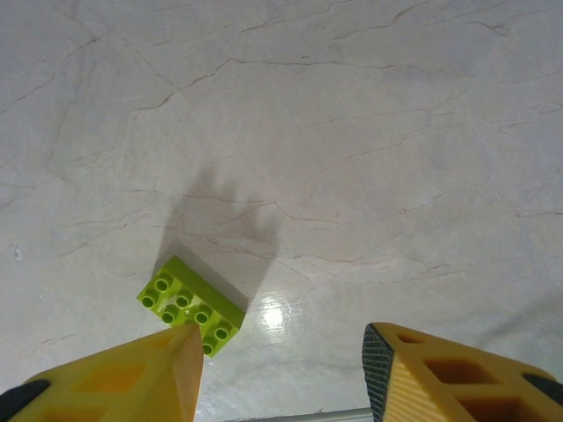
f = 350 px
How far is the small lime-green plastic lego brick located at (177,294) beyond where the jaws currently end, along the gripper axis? 10.4 cm
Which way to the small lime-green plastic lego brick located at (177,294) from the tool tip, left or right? left
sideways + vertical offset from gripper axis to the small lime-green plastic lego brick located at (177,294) left 6.5 cm and down 7.0 cm
